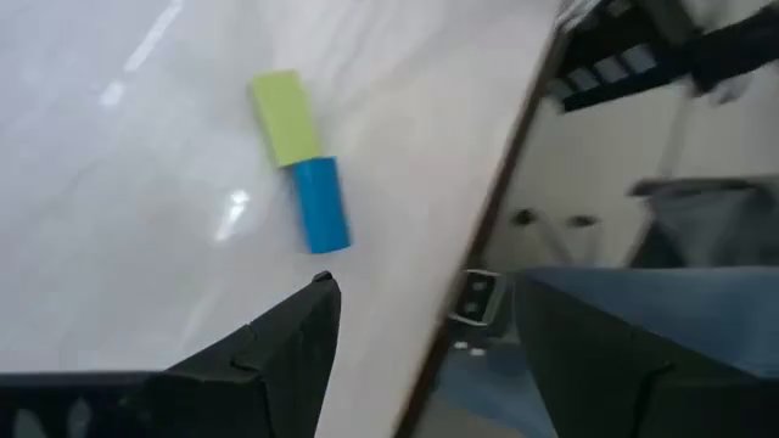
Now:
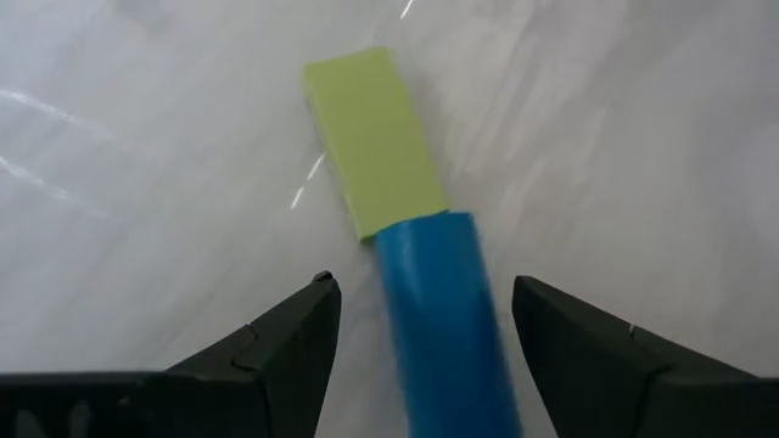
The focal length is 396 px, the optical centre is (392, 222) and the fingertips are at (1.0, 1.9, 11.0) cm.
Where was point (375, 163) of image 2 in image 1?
[287, 133]
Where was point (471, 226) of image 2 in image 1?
[332, 167]
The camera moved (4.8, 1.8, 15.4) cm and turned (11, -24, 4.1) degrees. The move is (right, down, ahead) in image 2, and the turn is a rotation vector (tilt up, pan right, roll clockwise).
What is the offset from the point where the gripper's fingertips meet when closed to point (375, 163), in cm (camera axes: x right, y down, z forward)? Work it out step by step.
Match in image 1: (287, 133)
Lens distortion: small
With the camera's turn undone = (287, 133) rotated by (-11, 24, -4.1) degrees = (453, 214)
Parallax in x = 453 - 375 = 78 px
Pixels from centre = 453 - 392 = 61 px
Depth = (focal length * move right - pixels from centre * move ahead) / parallax = (396 * 4.8 - 61 * 15.4) / 78 = (1900.8 - 939.4) / 78 = 961.4 / 78 = 12.3 cm
Right of the camera = (x - centre x) * depth / focal length = (375 - 392) * 12.3 / 396 = -0.5 cm
Down from the camera = (y - centre y) * depth / focal length = (163 - 222) * 12.3 / 396 = -1.8 cm
From the fingertips = (right, down, depth) - fingertips = (-0.5, -1.8, 12.3) - (1.0, 1.9, 11.0) = (-1.5, -3.7, 1.3) cm
Between the fingers? no
